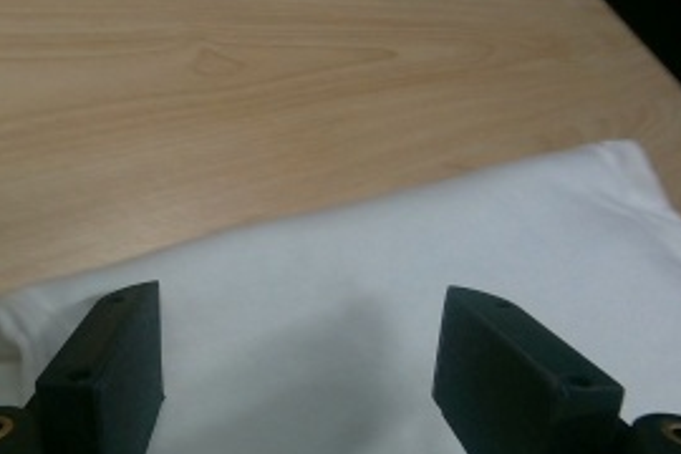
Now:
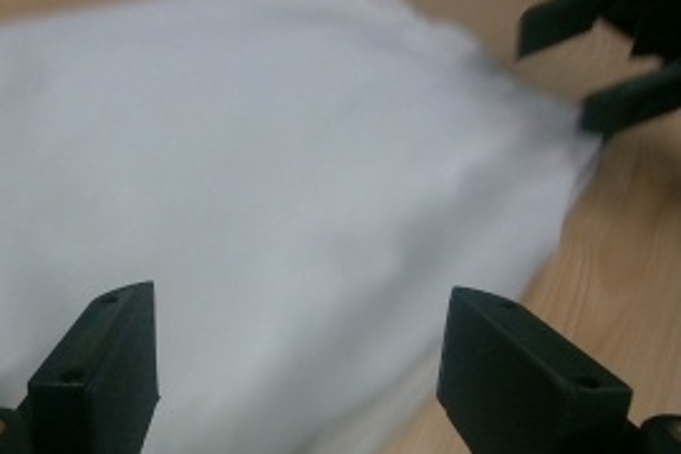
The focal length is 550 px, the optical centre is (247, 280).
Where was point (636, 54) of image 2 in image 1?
out of view
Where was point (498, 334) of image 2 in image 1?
on the gripper
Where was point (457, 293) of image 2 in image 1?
on the gripper
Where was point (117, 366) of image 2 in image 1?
on the gripper
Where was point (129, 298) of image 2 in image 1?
on the gripper
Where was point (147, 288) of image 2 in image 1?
on the gripper
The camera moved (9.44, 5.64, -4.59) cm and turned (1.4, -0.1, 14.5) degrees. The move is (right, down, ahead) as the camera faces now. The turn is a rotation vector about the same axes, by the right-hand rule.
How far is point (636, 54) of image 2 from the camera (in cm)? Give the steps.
In image 1: out of view, so can't triangulate
Depth ≈ 27.9 cm
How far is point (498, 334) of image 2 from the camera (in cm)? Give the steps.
In image 1: it moves with the camera, so can't triangulate
Depth ≈ 8.1 cm
